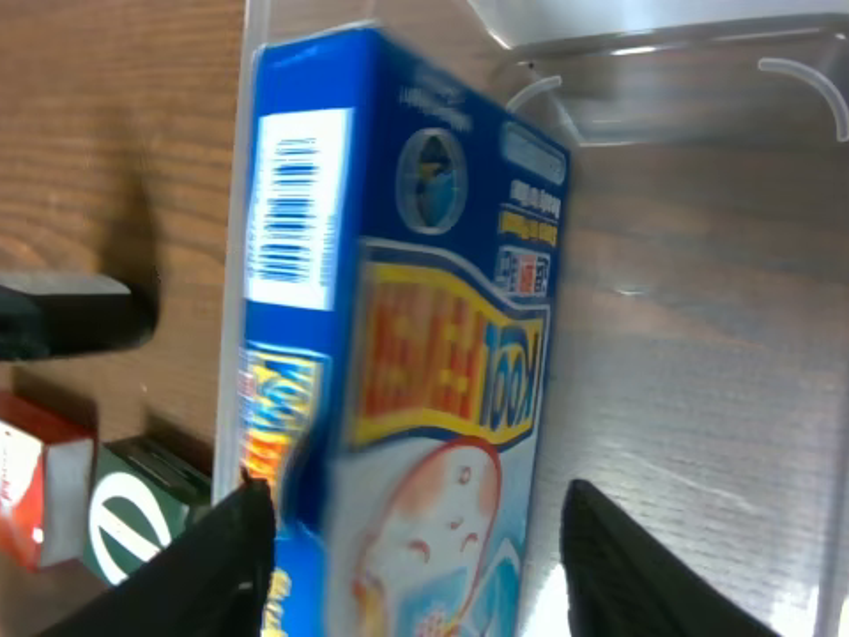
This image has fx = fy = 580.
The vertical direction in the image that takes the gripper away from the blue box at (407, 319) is down.
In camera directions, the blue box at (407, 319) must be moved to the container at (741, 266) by 3.7 inches to the right, 0.6 inches up and 1.8 inches forward.
